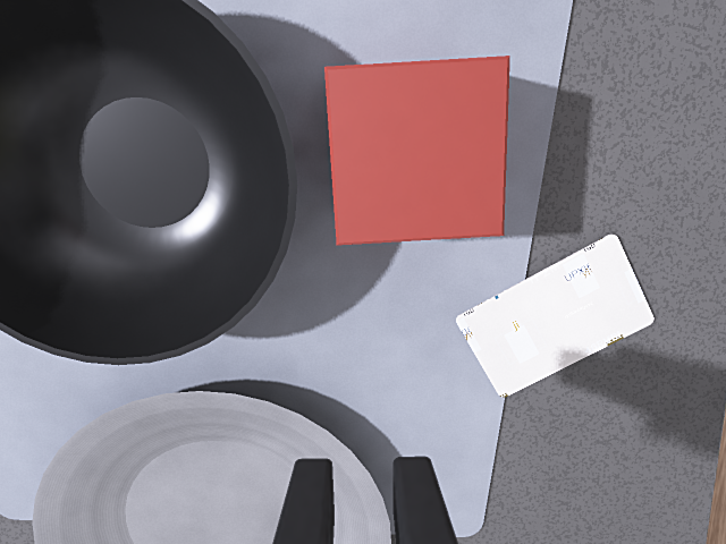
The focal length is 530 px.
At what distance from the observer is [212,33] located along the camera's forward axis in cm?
18.4

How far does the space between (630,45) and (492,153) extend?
0.339 ft

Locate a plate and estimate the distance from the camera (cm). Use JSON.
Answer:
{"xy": [195, 475], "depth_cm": 28.6}

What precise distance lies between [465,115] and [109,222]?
0.166 m

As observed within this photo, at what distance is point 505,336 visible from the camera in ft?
0.882

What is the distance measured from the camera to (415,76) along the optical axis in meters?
0.173

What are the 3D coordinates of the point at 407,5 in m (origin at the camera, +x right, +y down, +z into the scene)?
(0.019, -0.111, 0.221)

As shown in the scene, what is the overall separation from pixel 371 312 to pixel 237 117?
0.111 meters

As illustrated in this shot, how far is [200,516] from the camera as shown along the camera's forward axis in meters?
0.295

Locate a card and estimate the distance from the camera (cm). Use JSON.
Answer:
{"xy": [556, 316], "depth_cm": 26.6}

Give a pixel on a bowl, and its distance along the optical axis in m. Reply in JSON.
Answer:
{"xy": [90, 170], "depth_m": 0.234}

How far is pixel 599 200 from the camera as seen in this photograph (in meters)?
0.251

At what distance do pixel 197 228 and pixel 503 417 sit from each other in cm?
18.6

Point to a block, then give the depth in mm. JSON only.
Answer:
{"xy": [419, 149], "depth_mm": 180}

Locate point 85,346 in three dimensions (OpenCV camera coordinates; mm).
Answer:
(-111, 30, 211)

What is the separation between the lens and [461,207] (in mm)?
187

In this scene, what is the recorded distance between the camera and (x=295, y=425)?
26.0cm

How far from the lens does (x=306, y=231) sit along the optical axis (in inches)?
9.83
